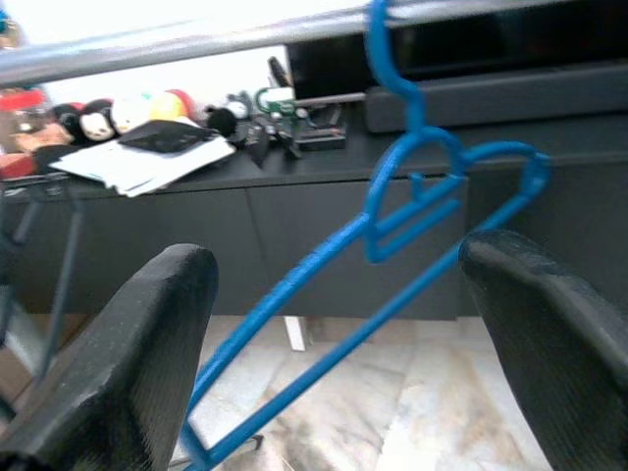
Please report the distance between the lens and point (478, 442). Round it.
79 cm
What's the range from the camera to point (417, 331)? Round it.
105 cm
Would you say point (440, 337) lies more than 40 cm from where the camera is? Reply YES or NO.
YES
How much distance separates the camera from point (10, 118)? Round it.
96 cm
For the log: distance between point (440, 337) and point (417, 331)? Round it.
6 cm
